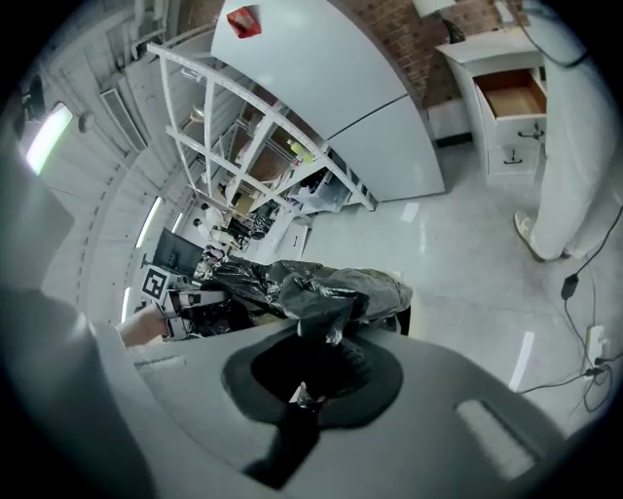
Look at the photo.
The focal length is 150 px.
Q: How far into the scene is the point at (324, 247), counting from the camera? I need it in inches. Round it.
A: 59 in.
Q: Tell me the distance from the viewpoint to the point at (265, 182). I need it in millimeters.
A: 1580 mm.
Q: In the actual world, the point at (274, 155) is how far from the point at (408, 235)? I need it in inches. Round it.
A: 76 in.
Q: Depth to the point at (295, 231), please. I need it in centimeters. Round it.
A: 170 cm.
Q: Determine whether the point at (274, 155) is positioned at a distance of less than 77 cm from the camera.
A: No.
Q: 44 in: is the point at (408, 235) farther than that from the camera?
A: No.
